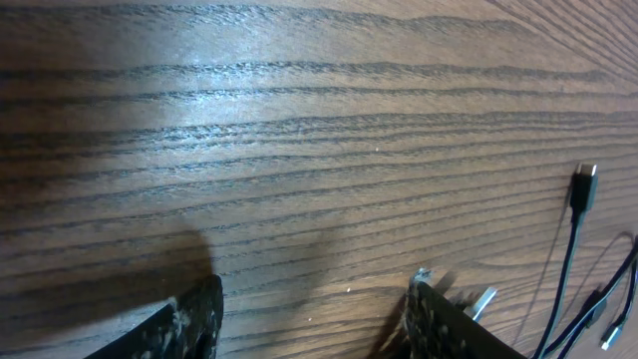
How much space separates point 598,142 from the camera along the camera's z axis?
0.726ft

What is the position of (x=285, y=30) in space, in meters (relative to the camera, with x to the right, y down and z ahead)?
(-0.010, -0.043, 0.093)

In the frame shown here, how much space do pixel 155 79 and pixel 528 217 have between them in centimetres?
21.0

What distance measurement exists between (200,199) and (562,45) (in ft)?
0.639

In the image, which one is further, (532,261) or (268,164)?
(532,261)

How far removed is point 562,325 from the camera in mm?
279

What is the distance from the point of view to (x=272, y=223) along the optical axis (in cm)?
10.7

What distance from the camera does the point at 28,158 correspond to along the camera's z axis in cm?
7.1

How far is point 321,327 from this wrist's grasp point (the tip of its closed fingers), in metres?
0.044

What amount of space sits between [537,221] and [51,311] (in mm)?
240

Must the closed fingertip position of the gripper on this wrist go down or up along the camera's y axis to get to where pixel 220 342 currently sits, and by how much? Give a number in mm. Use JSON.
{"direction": "down", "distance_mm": 21}

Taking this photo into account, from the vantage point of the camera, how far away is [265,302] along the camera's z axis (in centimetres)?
11.3

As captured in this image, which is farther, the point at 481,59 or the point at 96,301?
the point at 481,59

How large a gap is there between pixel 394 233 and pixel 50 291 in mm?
115

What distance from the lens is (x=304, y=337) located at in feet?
0.416

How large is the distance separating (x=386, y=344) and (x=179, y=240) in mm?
113

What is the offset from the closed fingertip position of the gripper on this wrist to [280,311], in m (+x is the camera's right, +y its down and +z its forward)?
(-0.013, 0.014, 0.022)

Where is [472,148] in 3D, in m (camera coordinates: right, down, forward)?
(0.071, -0.015, 0.151)

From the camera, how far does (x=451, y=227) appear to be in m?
0.158

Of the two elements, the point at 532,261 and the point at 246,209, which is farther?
the point at 532,261

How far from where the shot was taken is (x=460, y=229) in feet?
0.534

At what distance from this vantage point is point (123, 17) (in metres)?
0.074

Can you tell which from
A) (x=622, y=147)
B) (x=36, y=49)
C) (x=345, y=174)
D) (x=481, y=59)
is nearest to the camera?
(x=36, y=49)

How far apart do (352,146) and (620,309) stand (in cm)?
43.2

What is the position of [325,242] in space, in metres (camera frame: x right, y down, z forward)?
(0.002, 0.023, 0.120)

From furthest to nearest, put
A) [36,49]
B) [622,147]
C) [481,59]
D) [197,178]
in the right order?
1. [622,147]
2. [481,59]
3. [197,178]
4. [36,49]

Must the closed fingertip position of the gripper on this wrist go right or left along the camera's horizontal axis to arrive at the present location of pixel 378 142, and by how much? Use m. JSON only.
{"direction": "right", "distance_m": 0.023}
